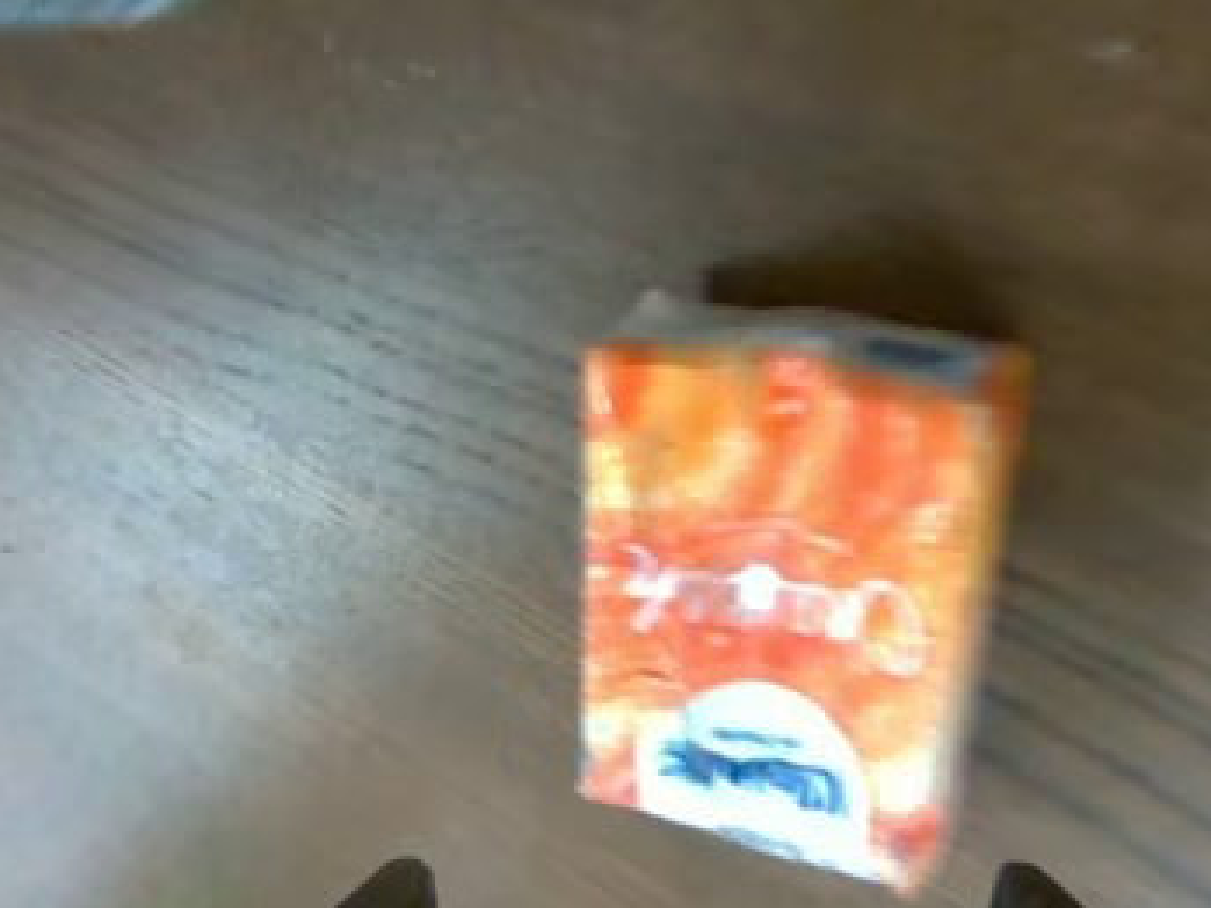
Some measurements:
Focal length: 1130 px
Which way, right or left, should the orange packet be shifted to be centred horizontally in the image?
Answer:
left
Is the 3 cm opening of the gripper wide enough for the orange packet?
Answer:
nope
